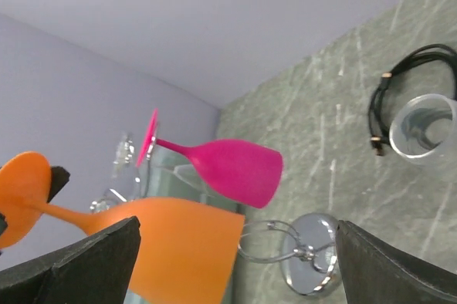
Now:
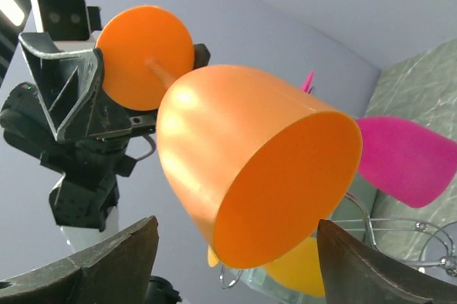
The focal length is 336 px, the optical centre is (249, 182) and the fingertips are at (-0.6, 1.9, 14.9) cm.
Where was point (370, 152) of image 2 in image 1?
[217, 170]
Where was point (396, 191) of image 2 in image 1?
[244, 198]
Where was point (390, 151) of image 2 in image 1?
[232, 166]
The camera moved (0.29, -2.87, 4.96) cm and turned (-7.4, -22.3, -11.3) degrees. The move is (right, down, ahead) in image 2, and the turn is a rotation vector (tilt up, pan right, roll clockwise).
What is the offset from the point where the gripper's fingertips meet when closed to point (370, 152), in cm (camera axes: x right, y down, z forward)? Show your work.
Match in image 1: (217, 170)
Lens distortion: small
Corrected for the turn = (217, 170) rotated by (7.4, 22.3, 11.3) degrees = (358, 131)
Shift in y = 131 − 152 = -21 px
Pixels from centre = 131 − 182 = -51 px
Depth = (focal length × move down − pixels from centre × move ahead) ÷ shift = (336 × (-2.87) − (-51) × 4.96) ÷ (-21) = (-964.32 − (-252.96)) ÷ (-21) = -711.36 ÷ (-21) = 33.9 cm
Right of the camera = (x − centre x) × depth ÷ focal length = (370 − 249) × 33.9 ÷ 336 = 12.2 cm
Down from the camera = (y − centre y) × depth ÷ focal length = (152 − 182) × 33.9 ÷ 336 = -3.0 cm
From the fingertips = (right, down, depth) − fingertips = (12.2, -3.0, 33.9) − (-0.6, 1.9, 14.9) = (12.8, -4.9, 19.0) cm
Is that point where the fingertips would close? no
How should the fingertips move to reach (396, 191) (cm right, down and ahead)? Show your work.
Match in image 1: (244, 198)
Lens distortion: small
Corrected for the turn = (244, 198) rotated by (7.4, 22.3, 11.3) degrees = (382, 166)
Shift in y = 166 − 191 = -25 px
Pixels from centre = 166 − 182 = -16 px
Depth = (focal length × move down − pixels from centre × move ahead) ÷ shift = (336 × (-2.87) − (-16) × 4.96) ÷ (-25) = (-964.32 − (-79.36)) ÷ (-25) = -884.96 ÷ (-25) = 35.4 cm
Right of the camera = (x − centre x) × depth ÷ focal length = (396 − 249) × 35.4 ÷ 336 = 15.5 cm
Down from the camera = (y − centre y) × depth ÷ focal length = (191 − 182) × 35.4 ÷ 336 = 0.9 cm
From the fingertips = (right, down, depth) − fingertips = (15.5, 0.9, 35.4) − (-0.6, 1.9, 14.9) = (16.1, -1.0, 20.5) cm
Is that point where the fingertips would close? no
